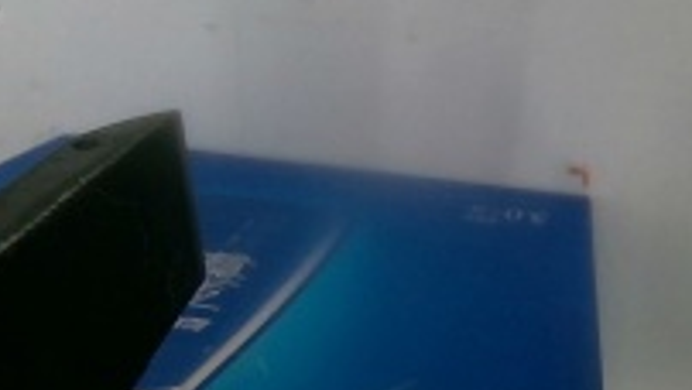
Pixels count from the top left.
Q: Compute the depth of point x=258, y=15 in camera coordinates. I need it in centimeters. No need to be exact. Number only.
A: 32
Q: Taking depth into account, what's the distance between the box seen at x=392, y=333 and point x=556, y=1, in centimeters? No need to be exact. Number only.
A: 15
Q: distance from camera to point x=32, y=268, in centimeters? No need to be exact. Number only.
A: 7
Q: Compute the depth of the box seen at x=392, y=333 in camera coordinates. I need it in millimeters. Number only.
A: 221
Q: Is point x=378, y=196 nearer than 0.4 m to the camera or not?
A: yes
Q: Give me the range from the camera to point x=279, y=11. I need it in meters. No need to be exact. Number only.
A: 0.31
